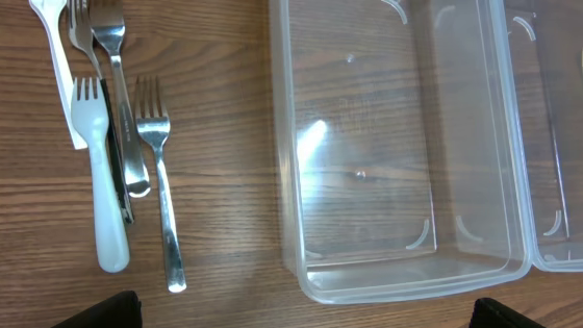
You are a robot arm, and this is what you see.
How would you describe where the fork at (152, 116) is, relative to the fingers, on all three gripper axes?
a. 13cm right, 0cm up, 21cm forward
b. 13cm left, 0cm up, 21cm forward
b
How far must the arm move sideways so the gripper is aligned with the thin utensil at (90, 107)?
a. 17cm left
b. 17cm right
a
What distance along the pointing axis separates the jaws from the thin utensil at (90, 107)?
a. 66cm
b. 36cm
c. 19cm
c
